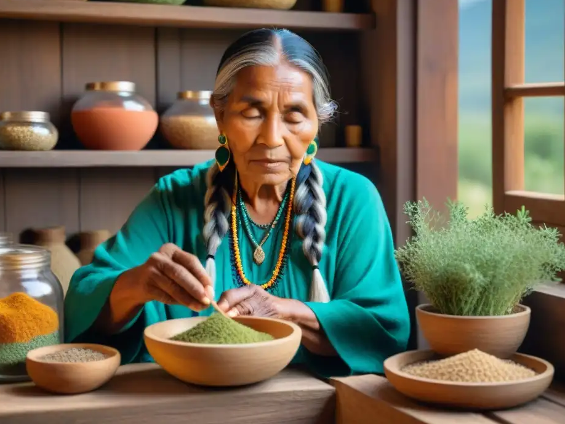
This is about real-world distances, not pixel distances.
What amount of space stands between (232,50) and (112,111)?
2.92 feet

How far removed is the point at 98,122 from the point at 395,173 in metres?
0.95

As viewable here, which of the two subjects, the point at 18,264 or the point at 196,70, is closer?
the point at 18,264

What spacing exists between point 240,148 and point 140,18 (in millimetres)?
984

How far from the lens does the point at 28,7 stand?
2433 millimetres

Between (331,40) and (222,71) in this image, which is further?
(331,40)

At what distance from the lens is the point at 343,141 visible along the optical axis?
2919mm

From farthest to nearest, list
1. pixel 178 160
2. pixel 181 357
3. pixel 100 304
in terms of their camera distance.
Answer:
pixel 178 160 > pixel 100 304 > pixel 181 357

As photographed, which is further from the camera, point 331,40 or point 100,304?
point 331,40

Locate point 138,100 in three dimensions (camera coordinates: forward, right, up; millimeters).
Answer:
(2613, -460, 357)

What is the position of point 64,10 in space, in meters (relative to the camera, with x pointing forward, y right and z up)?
(2.46, -0.65, 0.60)

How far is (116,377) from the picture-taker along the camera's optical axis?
1487 millimetres

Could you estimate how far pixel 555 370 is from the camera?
1.55 metres

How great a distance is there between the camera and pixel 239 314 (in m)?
1.54

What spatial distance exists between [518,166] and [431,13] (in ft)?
2.72

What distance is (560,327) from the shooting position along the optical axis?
1.53m

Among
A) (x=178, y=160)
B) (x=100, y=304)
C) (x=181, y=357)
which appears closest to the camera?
(x=181, y=357)

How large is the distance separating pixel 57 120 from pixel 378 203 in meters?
1.31

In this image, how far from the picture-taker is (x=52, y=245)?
8.61 feet

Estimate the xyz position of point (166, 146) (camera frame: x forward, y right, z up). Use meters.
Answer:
(2.72, -0.39, 0.22)

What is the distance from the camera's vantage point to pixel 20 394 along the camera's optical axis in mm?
1375

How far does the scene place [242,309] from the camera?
5.08ft

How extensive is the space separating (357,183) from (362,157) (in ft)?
2.70
